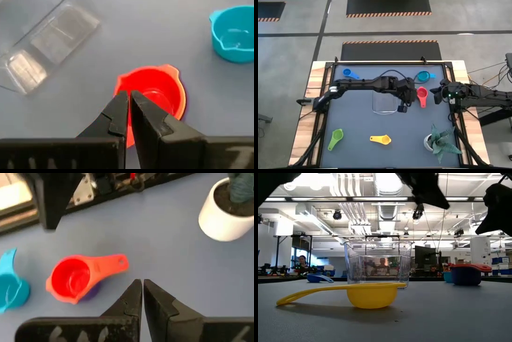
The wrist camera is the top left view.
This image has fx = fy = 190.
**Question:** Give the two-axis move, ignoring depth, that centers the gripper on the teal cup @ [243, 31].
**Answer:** Right 165 mm, then up 16 mm.

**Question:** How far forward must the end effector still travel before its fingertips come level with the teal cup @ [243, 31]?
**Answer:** Approximately 158 mm.

